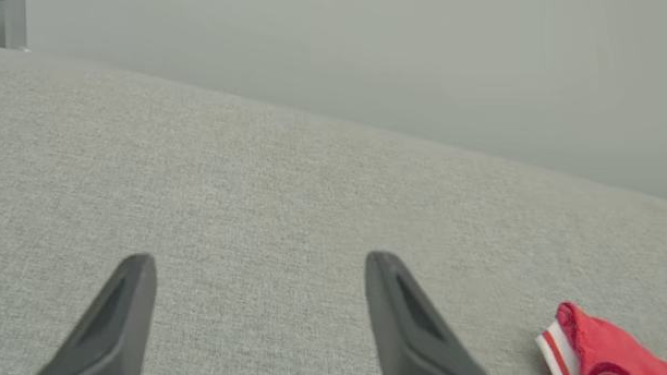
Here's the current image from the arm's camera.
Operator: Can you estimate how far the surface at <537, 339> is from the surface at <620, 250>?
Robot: roughly 17.5 centimeters
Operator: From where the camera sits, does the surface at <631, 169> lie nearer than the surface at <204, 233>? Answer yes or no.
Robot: no
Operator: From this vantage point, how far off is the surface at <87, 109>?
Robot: roughly 37.0 centimeters
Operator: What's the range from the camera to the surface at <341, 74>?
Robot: roughly 72.1 centimeters
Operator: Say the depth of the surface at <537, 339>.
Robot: roughly 28.4 centimeters
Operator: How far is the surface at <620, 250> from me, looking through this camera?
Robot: roughly 42.2 centimeters
